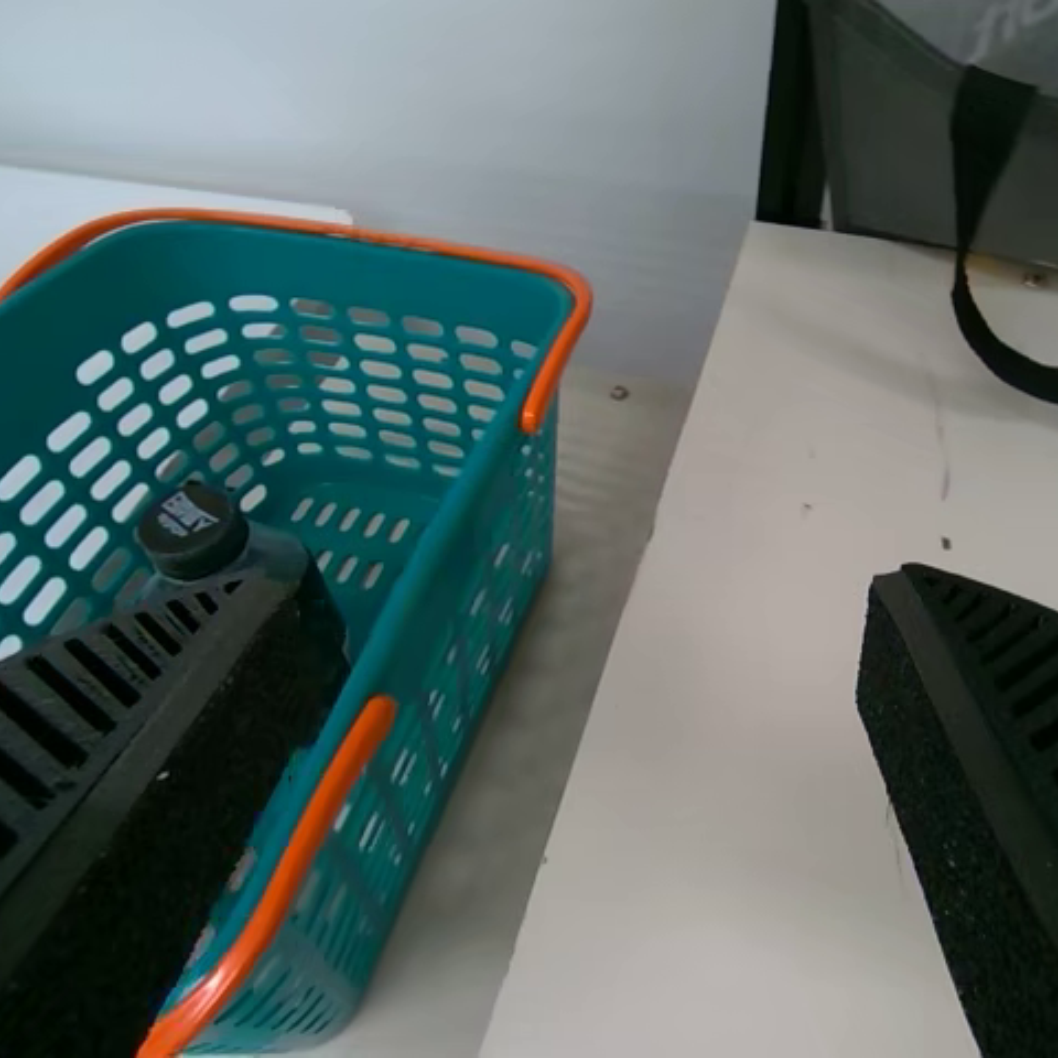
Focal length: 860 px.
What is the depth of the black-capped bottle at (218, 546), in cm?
35.6
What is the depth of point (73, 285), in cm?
41.4
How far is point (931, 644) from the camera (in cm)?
10.1
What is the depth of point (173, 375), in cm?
47.8
